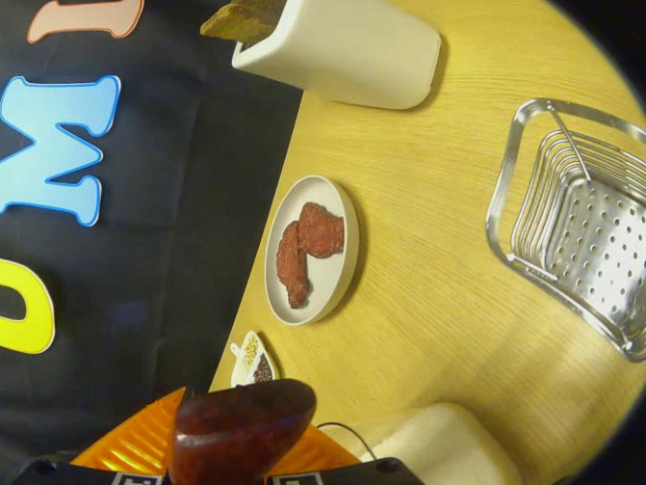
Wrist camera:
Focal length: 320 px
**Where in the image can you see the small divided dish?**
(253, 360)

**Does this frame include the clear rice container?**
No.

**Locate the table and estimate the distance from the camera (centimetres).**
(465, 147), 24 cm

